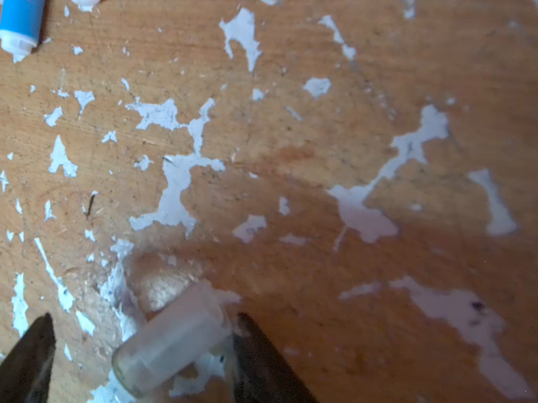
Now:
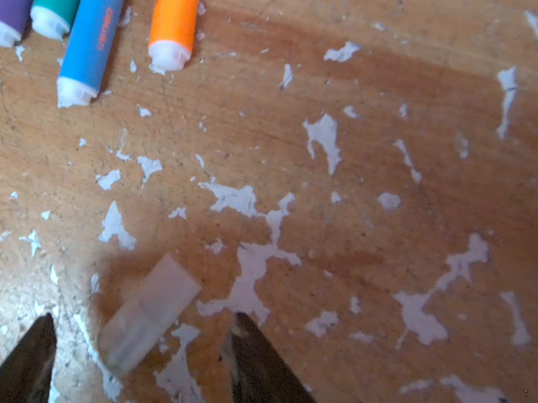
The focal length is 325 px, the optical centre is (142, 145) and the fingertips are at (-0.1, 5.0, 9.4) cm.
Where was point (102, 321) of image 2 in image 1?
[54, 240]
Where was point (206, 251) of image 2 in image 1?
[135, 168]
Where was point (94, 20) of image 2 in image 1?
out of view
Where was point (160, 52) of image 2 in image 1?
out of view
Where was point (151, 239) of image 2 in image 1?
[89, 165]
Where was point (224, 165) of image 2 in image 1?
[146, 83]
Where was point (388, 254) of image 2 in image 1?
[318, 146]
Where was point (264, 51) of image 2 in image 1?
out of view
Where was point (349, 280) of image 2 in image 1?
[276, 180]
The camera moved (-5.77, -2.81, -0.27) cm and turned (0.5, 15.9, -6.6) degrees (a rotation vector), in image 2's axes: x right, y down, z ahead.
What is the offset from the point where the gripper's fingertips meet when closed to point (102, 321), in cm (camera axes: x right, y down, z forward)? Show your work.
In image 1: (54, 240)
Lens distortion: small
With the camera's turn undone = (54, 240) rotated by (-0.5, -15.9, 6.6) degrees = (-67, 238)
Parallax in x = -67 − 102 = -169 px
Pixels from centre = -67 − 142 = -209 px
Depth = (focal length × move right − pixels from centre × move ahead) ÷ parallax = (325 × (-5.77) − (-209) × (-0.27)) ÷ (-169) = (-1875.25 − 56.43) ÷ (-169) = -1931.68 ÷ (-169) = 11.4 cm
Right of the camera ≈ -1.4 cm
Down from the camera ≈ 5.7 cm
From the fingertips = (right, down, depth) − fingertips = (-1.4, 5.7, 11.4) − (-0.1, 5.0, 9.4) = (-1.3, 0.7, 2.0) cm
Between the fingers? maybe
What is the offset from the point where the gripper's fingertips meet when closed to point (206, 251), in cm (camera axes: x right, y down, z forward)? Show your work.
In image 1: (135, 168)
Lens distortion: small
With the camera's turn undone = (135, 168) rotated by (-0.5, -15.9, 6.6) degrees = (39, 166)
Parallax in x = 39 − 206 = -167 px
Pixels from centre = 39 − 142 = -103 px
Depth = (focal length × move right − pixels from centre × move ahead) ÷ parallax = (325 × (-5.77) − (-103) × (-0.27)) ÷ (-167) = (-1875.25 − 27.81) ÷ (-167) = -1903.06 ÷ (-167) = 11.4 cm
Right of the camera ≈ 2.2 cm
Down from the camera ≈ 3.5 cm
From the fingertips = (right, down, depth) − fingertips = (2.2, 3.5, 11.4) − (-0.1, 5.0, 9.4) = (2.3, -1.5, 2.0) cm
Between the fingers? no
